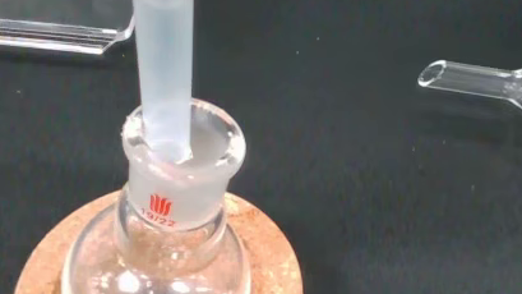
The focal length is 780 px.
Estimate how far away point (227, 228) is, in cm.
21.6
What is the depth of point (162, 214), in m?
0.18
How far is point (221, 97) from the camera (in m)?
0.31
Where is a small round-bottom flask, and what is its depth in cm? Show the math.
Location: (156, 283)
Endpoints: (76, 241), (235, 235)
Size in pixels = √((235 − 76)² + (241 − 235)²) = 159 px
Physical size ≈ 4.1 cm
Depth = focal length × physical size / size in pixels = 780 × 4.1 / 159 = 20.1 cm
